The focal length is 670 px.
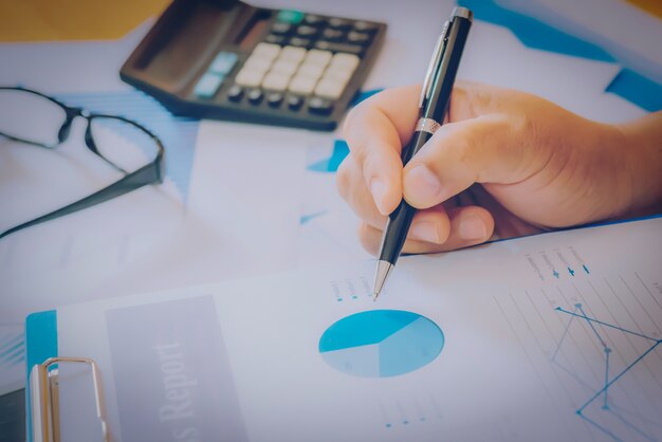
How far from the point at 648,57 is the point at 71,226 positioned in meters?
0.47

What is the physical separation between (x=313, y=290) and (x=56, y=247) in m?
0.18

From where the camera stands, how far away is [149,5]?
0.65 metres

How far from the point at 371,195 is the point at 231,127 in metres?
0.16

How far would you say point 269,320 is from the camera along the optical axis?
0.37 m

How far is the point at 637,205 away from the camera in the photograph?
1.51 feet

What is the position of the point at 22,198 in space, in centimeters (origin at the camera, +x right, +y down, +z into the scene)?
(-22, -2, 47)

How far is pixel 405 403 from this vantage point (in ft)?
1.08

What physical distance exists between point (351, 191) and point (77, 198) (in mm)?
195

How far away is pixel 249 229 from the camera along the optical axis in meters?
0.45

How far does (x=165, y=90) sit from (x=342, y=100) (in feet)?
0.46

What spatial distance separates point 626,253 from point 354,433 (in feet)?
0.66

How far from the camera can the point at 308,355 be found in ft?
1.16

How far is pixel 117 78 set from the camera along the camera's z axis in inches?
22.6

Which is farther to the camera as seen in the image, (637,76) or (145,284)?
(637,76)

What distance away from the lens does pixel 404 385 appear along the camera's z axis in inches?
13.3

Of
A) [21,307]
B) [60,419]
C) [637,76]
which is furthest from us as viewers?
[637,76]

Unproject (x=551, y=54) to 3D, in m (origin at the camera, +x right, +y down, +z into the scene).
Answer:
(0.19, -0.14, 0.58)

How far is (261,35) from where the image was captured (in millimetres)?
584

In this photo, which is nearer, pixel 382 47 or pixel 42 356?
pixel 42 356

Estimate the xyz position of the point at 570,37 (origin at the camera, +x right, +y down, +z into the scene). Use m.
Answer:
(0.21, -0.16, 0.60)

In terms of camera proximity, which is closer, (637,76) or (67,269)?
(67,269)

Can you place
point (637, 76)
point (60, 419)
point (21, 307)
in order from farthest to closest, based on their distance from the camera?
1. point (637, 76)
2. point (21, 307)
3. point (60, 419)
